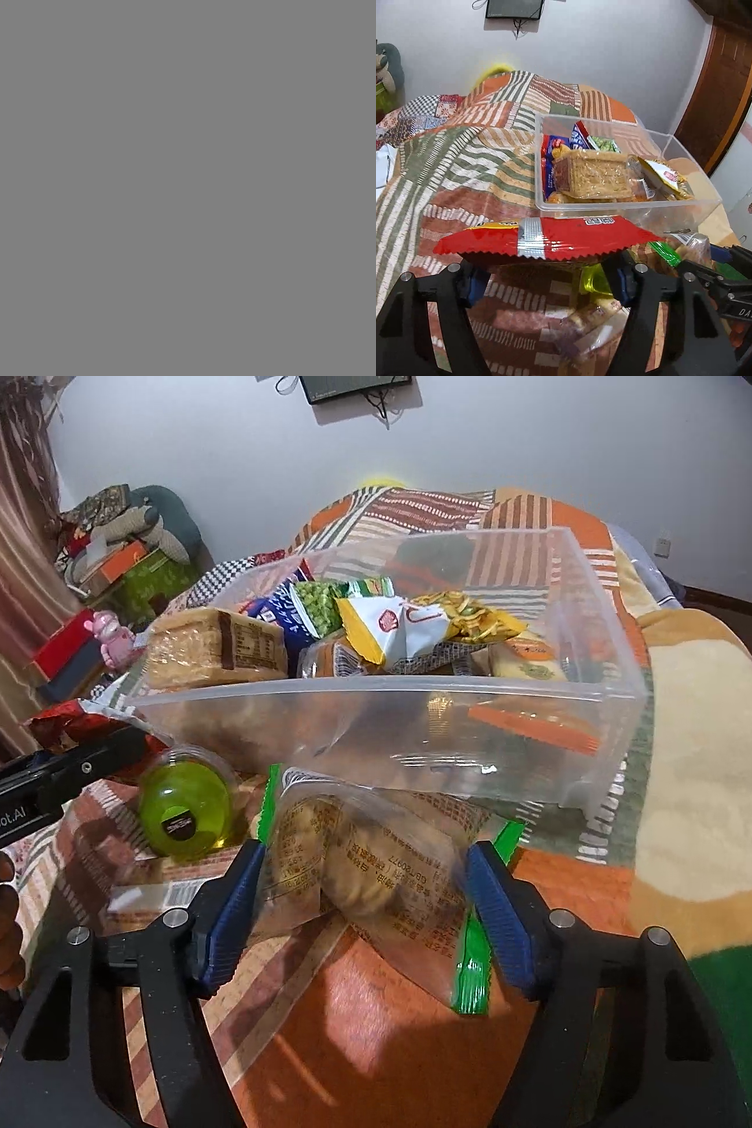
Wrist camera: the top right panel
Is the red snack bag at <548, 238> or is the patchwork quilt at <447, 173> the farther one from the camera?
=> It's the patchwork quilt.
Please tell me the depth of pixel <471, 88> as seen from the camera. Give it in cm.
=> It's roughly 112 cm from the lens.
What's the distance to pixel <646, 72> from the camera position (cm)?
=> Its depth is about 133 cm.
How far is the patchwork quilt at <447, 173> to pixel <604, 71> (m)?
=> ~1.57 m
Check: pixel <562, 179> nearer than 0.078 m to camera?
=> no
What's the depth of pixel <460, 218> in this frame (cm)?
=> Depth: 17 cm.
